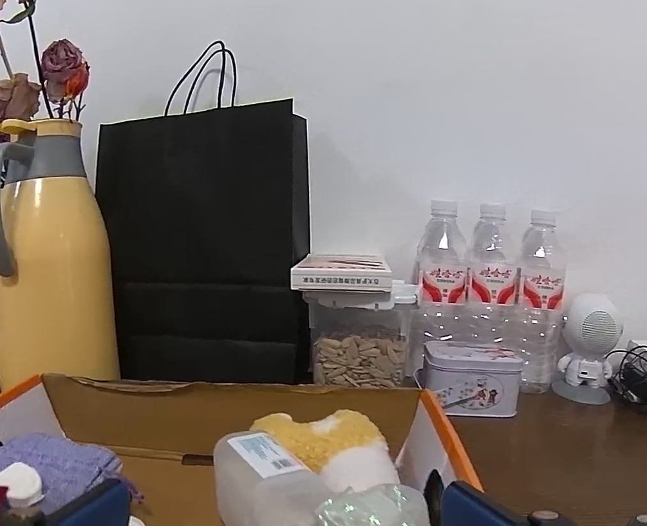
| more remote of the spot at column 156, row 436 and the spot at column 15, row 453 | the spot at column 156, row 436 |
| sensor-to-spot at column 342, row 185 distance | 60.7 centimeters |
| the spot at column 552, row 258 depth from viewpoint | 53.6 centimeters |
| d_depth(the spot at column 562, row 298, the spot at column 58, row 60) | 8.6 centimeters |
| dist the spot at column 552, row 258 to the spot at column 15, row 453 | 57.5 centimeters |
